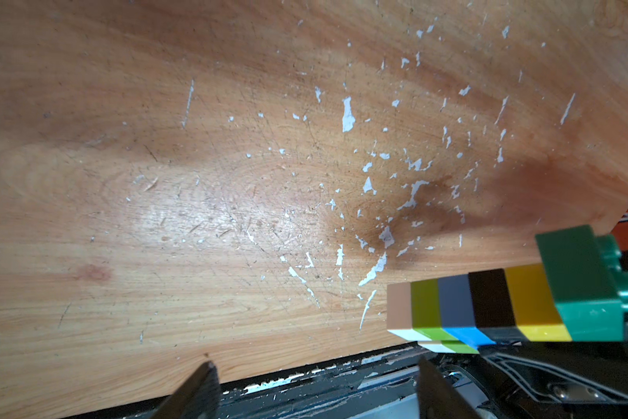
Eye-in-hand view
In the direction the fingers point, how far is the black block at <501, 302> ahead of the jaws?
6.3 cm.

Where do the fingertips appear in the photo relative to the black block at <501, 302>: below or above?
Below.

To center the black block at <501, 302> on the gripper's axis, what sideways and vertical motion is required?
Right by 11.7 cm; down by 2.5 cm.

